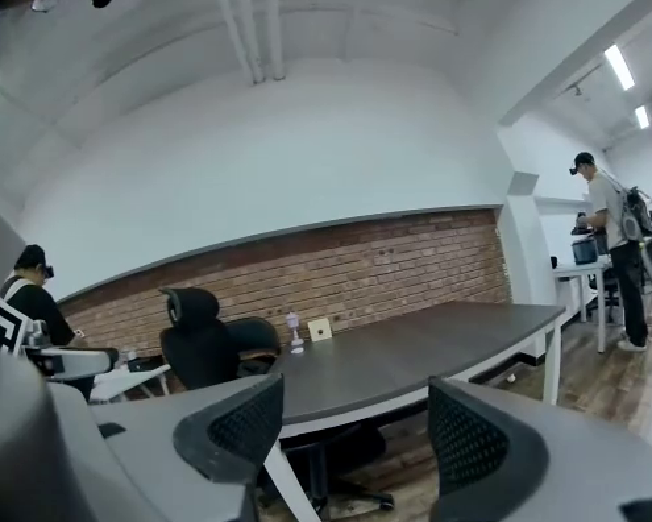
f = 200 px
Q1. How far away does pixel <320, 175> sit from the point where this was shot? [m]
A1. 1.25

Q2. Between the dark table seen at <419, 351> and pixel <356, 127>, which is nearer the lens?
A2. dark table seen at <419, 351>

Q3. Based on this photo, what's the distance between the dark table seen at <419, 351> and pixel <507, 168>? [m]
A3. 1.68

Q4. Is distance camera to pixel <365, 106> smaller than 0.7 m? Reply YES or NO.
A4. NO

